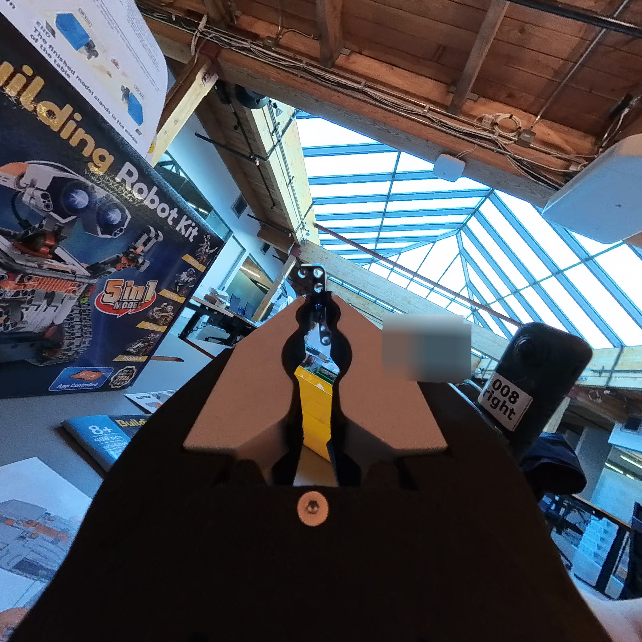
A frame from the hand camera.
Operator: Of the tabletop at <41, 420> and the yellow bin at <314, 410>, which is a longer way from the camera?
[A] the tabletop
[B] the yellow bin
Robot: [B]
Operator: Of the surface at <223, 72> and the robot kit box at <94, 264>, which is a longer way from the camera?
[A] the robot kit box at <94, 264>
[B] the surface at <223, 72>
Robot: [B]
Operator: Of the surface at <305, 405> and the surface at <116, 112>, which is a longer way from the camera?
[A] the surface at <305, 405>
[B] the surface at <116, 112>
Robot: [A]
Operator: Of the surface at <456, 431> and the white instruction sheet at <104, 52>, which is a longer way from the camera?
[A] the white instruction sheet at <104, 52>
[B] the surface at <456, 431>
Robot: [A]
